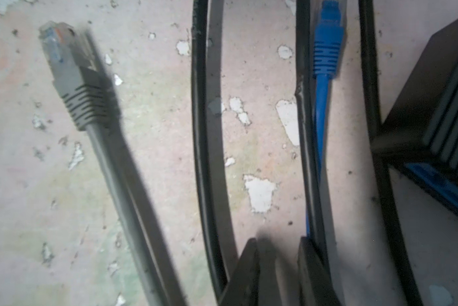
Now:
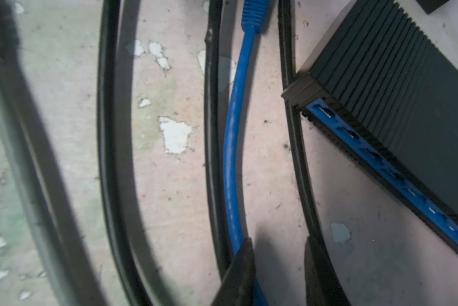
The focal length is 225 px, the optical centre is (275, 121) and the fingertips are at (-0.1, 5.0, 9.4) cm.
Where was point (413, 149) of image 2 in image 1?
out of view
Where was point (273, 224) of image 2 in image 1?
[364, 286]
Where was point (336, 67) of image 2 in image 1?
[449, 127]
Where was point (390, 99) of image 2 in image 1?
out of view
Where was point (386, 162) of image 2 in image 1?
out of view
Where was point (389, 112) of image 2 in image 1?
out of view
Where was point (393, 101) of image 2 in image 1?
out of view
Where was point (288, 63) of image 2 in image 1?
[376, 110]
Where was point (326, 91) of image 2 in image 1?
[439, 160]
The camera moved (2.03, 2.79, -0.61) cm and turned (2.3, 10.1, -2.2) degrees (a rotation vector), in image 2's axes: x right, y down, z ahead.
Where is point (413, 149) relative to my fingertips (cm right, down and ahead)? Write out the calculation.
In image 1: out of view, so can't triangulate
Estimated depth ≈ 9.8 cm
Right of the camera = (x − centre x) × depth / focal length = (413 − 275) × 9.8 / 225 = 6.0 cm
Down from the camera = (y − centre y) × depth / focal length = (149 − 121) × 9.8 / 225 = 1.2 cm
From the fingertips = (right, down, depth) − fingertips = (6.0, 1.2, 9.8) − (-0.1, 5.0, 9.4) = (6.1, -3.8, 0.4) cm
Would closing now pinch that exact spot? no
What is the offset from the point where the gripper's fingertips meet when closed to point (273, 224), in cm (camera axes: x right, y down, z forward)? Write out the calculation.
In image 1: (364, 286)
Lens distortion: small
Without the rotation = (364, 286) rotated by (-2.3, -10.1, 2.2) degrees = (316, 294)
Disparity in y = 294 − 224 = 70 px
Pixels from centre = 294 − 121 = 173 px
Depth = (focal length × move down − pixels from centre × move ahead) / disparity = (225 × 2.79 − 173 × (-0.61)) / 70 = (627.75 − (-105.53)) / 70 = 733.28 / 70 = 10.5 cm
Right of the camera ≈ -0.1 cm
Down from the camera ≈ 4.5 cm
From the fingertips = (right, down, depth) − fingertips = (-0.1, 4.5, 10.5) − (-0.1, 5.0, 9.4) = (0.0, -0.5, 1.1) cm
Would closing now pinch that exact spot? maybe
